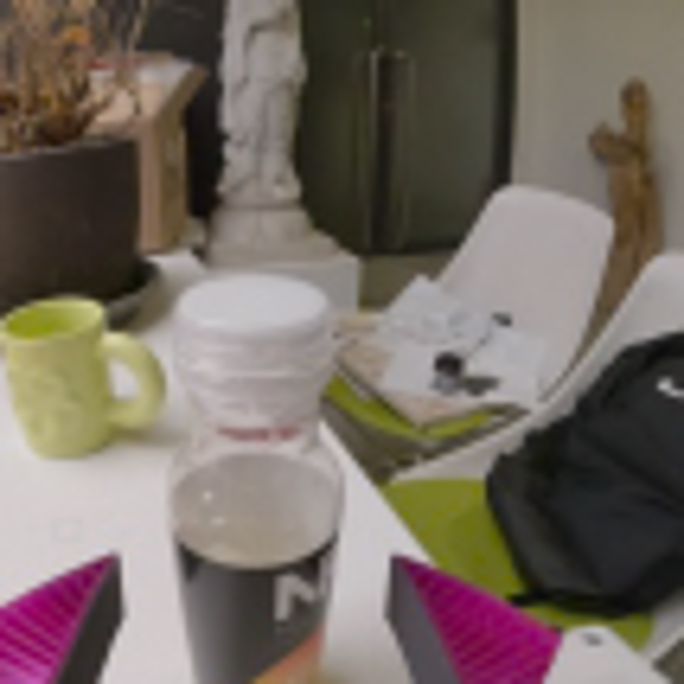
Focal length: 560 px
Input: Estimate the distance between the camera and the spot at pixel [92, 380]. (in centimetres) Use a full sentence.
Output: Along the camera's viewing axis, the spot at pixel [92, 380] is 36 centimeters out.
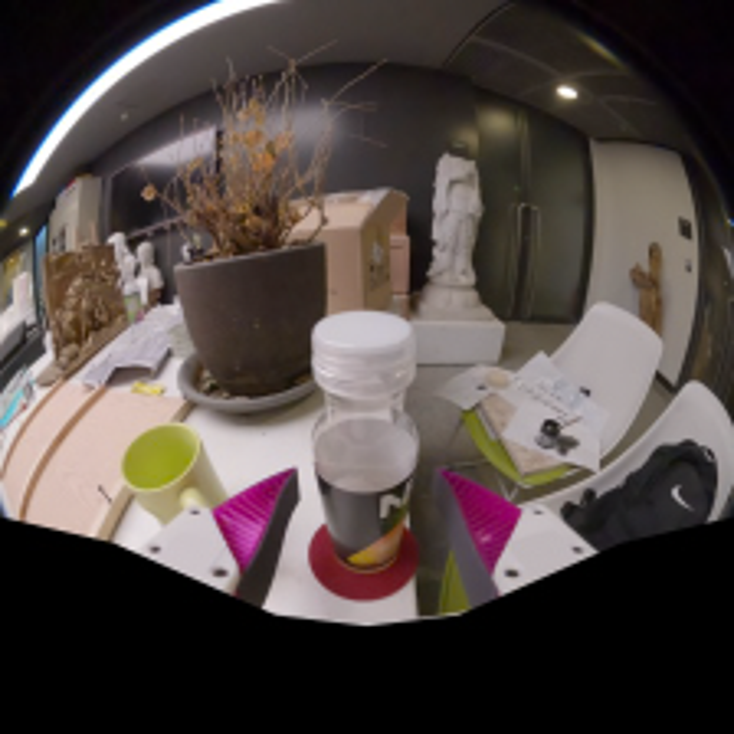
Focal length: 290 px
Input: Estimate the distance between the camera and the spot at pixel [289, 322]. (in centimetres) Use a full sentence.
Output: Along the camera's viewing axis, the spot at pixel [289, 322] is 35 centimeters out.
